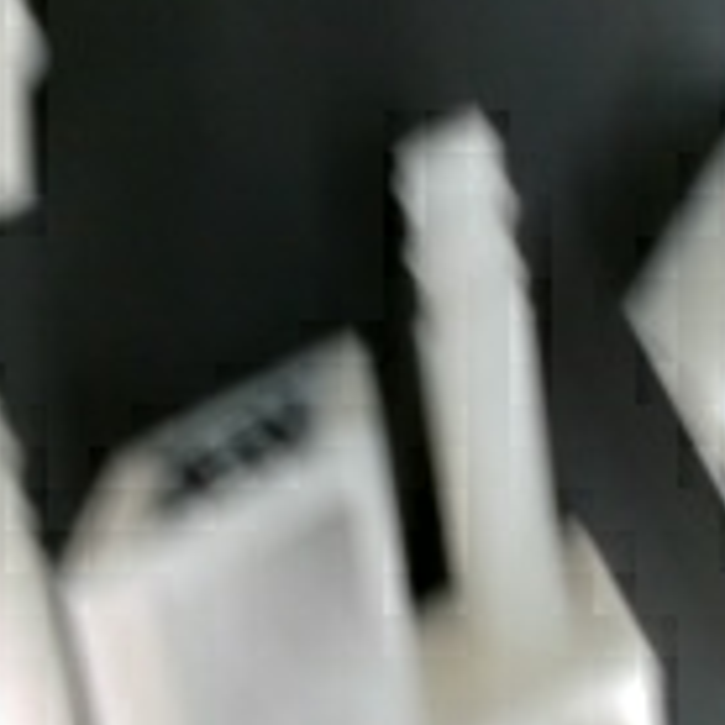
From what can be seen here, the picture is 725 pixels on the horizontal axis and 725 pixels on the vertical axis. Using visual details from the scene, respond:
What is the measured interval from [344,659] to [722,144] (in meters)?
0.078

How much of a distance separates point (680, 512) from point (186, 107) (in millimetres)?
89

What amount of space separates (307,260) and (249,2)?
0.91 inches

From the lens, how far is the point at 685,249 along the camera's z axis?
0.430 ft

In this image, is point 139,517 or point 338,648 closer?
point 139,517

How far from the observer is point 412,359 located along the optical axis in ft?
0.437

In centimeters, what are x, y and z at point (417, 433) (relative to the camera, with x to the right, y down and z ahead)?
(0.9, 0.7, 13.5)

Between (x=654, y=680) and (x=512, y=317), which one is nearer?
(x=512, y=317)

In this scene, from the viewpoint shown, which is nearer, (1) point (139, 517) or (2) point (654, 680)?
(1) point (139, 517)

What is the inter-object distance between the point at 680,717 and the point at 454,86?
7.5cm

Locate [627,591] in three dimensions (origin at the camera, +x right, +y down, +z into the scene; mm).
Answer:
(46, 22, 141)

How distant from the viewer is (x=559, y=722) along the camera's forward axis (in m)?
0.121

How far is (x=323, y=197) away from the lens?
0.423 ft

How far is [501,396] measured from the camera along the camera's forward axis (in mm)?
123

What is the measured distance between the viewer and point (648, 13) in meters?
0.128

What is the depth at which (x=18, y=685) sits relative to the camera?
13.0cm

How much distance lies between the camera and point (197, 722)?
5.42 inches

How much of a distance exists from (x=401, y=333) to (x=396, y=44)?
0.025m

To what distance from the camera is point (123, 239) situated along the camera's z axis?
0.127 m

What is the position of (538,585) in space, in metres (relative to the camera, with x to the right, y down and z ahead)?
(0.027, 0.020, 0.128)
